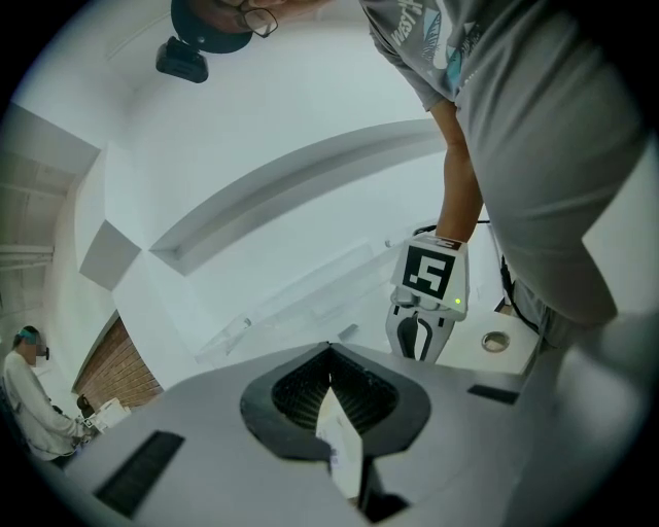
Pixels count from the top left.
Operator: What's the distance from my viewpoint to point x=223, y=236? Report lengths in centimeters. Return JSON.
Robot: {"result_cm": 61.8}
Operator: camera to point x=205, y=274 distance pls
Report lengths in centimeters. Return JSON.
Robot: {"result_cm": 61.6}
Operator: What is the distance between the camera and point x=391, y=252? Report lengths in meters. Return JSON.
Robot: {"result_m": 0.267}
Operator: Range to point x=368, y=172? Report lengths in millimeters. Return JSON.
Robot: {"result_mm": 692}
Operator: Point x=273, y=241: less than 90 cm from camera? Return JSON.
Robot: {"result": true}
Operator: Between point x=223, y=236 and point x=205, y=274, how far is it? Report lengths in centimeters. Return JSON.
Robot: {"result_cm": 20.4}
